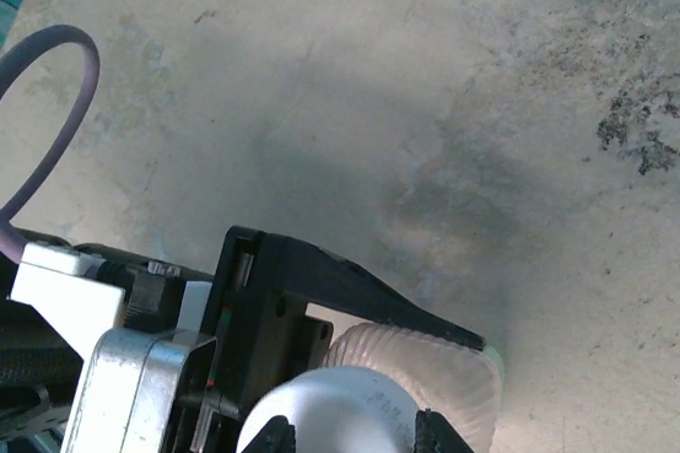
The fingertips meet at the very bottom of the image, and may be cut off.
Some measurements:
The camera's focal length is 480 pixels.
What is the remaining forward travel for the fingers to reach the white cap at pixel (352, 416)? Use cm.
0.6cm
